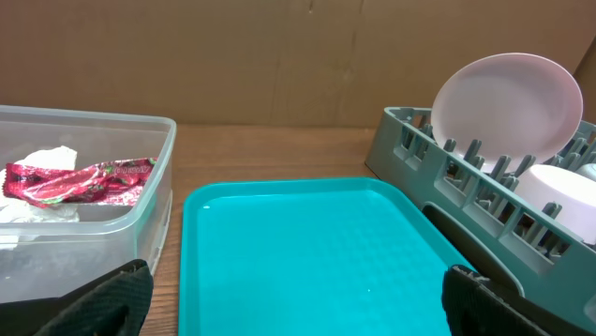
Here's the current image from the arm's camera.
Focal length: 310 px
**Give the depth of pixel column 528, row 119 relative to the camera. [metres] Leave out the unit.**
0.440

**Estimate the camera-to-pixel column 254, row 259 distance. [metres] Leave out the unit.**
0.318

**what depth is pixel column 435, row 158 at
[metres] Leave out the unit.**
0.408

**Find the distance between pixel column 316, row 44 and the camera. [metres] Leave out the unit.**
0.578

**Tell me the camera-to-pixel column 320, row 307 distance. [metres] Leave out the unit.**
0.280

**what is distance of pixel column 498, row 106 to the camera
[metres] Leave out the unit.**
0.452

